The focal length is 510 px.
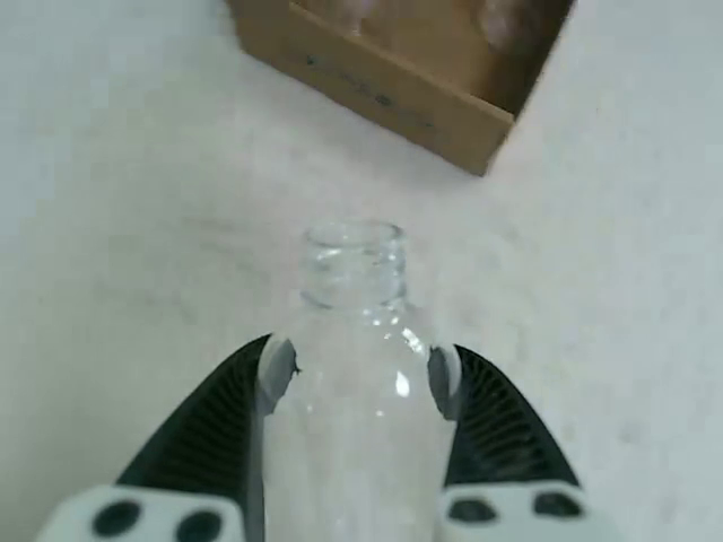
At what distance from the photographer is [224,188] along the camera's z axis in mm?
267

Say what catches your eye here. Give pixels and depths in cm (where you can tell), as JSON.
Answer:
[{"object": "clear bottle", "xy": [356, 328]}, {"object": "box", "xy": [384, 92], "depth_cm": 25.1}]

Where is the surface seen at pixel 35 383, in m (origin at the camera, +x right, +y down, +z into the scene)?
(-0.154, 0.051, 0.233)

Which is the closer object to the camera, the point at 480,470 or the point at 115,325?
the point at 480,470

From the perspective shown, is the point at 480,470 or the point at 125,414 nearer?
the point at 480,470

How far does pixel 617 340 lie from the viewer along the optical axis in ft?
0.872

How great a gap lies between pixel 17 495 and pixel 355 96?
0.244 metres

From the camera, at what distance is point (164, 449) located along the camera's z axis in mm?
86

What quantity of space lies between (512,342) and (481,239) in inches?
2.22

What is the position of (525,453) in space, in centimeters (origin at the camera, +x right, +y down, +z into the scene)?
(2.6, 3.1, 8.7)

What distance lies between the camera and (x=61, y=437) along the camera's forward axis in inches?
8.99

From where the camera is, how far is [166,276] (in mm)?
252

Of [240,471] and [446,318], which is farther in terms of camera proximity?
[446,318]

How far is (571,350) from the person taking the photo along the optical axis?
0.262m

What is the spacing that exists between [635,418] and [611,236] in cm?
9.6

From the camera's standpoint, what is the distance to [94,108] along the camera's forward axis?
0.893ft

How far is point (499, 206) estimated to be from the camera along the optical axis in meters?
0.280

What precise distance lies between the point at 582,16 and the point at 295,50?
0.618 feet
